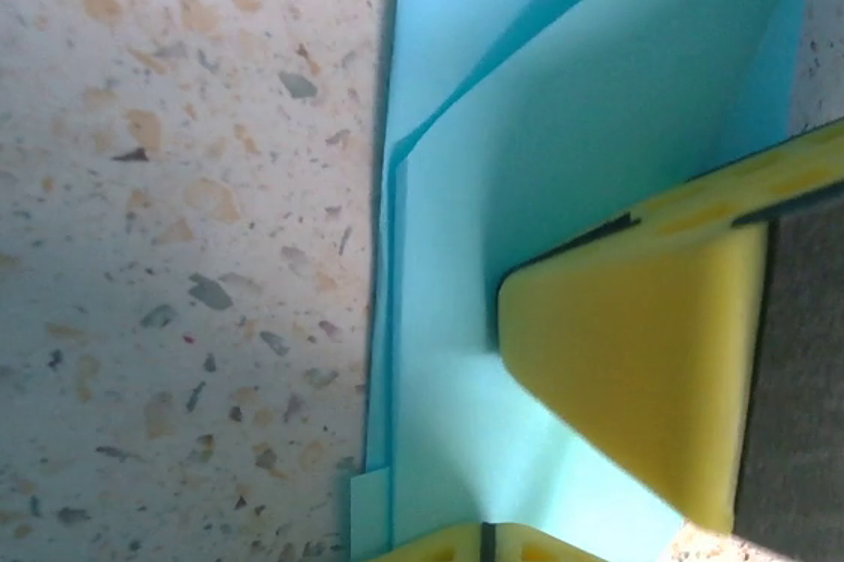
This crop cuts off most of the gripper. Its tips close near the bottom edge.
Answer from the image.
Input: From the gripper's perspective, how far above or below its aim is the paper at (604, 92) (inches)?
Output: 2.6 inches up.
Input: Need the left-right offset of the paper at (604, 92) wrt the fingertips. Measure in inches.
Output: 0.7 inches right.
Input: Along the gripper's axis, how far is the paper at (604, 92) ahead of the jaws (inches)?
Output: Around 1.4 inches.
